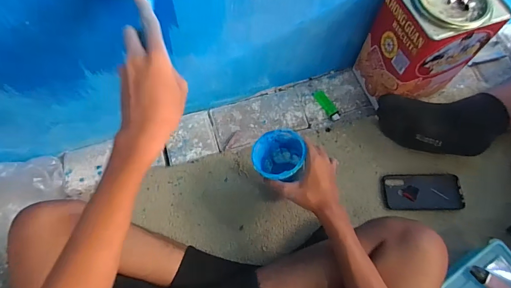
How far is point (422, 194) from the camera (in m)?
0.647
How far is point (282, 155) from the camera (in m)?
0.532
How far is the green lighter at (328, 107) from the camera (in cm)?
72.6
